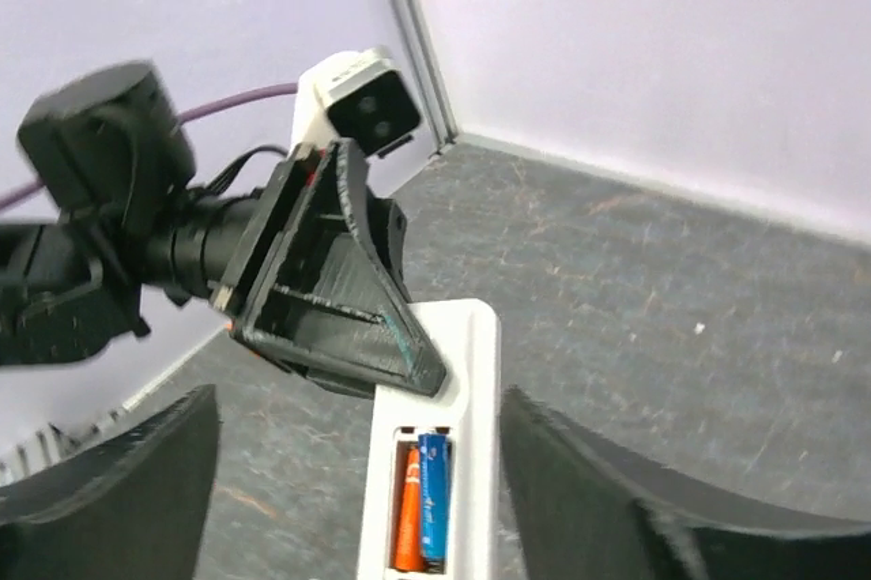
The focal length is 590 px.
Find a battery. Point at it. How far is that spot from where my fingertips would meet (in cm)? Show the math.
Where the fingertips would meet: at (359, 395), depth ≈ 15.0 cm
Battery: at (430, 441), depth ≈ 21.0 cm
Forward = object depth − fingertip depth = 21.0 − 15.0 = 6.0 cm
Right of the fingertips ≈ 2.5 cm
Down from the fingertips ≈ 2.4 cm
Total distance = √(forward² + right² + down²) = √(6.0² + 2.5² + 2.4²) = 6.9 cm
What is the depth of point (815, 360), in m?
0.458
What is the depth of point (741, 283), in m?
0.530
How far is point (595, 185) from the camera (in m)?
0.697
